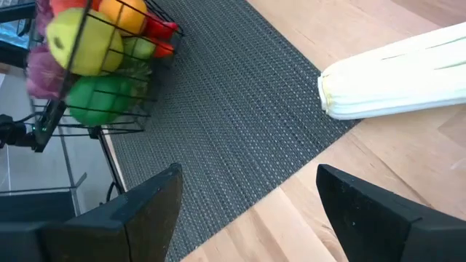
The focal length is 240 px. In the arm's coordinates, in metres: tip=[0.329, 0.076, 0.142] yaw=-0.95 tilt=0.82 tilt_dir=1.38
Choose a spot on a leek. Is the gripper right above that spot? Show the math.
Leek: at (394, 76)
Spot straight below the gripper: (336, 177)
Gap right in the picture ≈ 0.058 m
Gap up in the picture ≈ 0.074 m
Picture right, in the arm's axes = (cos(yaw), sin(yaw)) = (cos(-0.95), sin(-0.95)) = (0.582, -0.813)
Picture up, in the arm's axes = (-sin(yaw), cos(yaw)) = (0.813, 0.582)
Move = gap right * picture right + gap up * picture up = 0.058 * (0.582, -0.813) + 0.074 * (0.813, 0.582) = (0.094, -0.004) m
New position = tip + move = (0.329, 0.076) + (0.094, -0.004) = (0.423, 0.072) m
Distance to move = sqrt(0.094^2 + (-0.004)^2) = 0.094 m
Lined up (within 0.02 m)? 0.094 >= 0.02, so no
